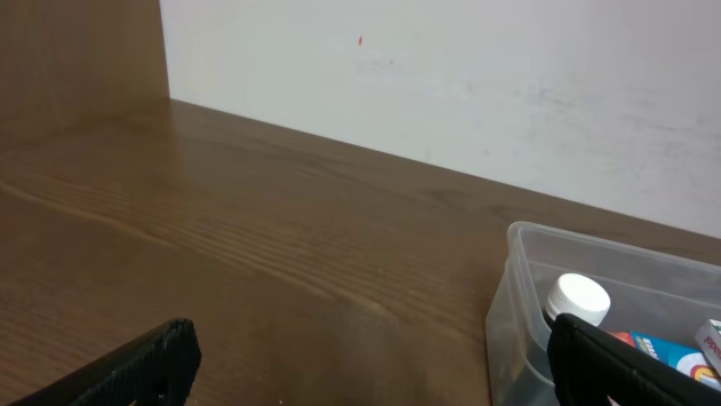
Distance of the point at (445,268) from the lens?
about 39.2 cm
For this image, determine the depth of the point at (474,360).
about 29.7 cm
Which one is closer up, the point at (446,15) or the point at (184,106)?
the point at (446,15)
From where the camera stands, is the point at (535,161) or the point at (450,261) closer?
the point at (450,261)
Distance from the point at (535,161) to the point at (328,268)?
about 39.6 cm
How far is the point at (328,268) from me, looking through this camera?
about 36.5 cm
